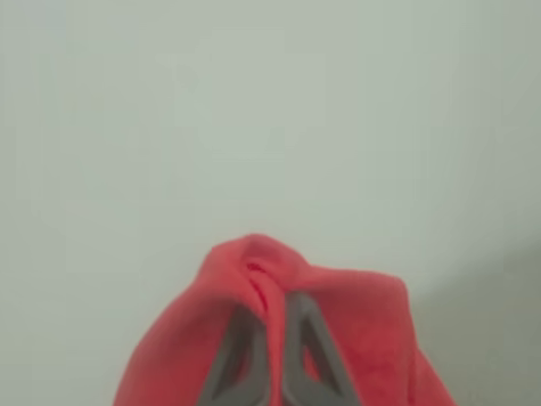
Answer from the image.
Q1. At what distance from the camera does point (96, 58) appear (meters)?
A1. About 0.592 meters

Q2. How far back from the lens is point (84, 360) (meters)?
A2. About 0.641 meters

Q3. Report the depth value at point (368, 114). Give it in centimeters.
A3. About 82.3 centimeters

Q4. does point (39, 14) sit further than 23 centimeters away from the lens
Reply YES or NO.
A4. YES

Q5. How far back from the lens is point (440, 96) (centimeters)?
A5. About 90.4 centimeters

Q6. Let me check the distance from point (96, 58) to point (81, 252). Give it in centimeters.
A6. About 20.5 centimeters

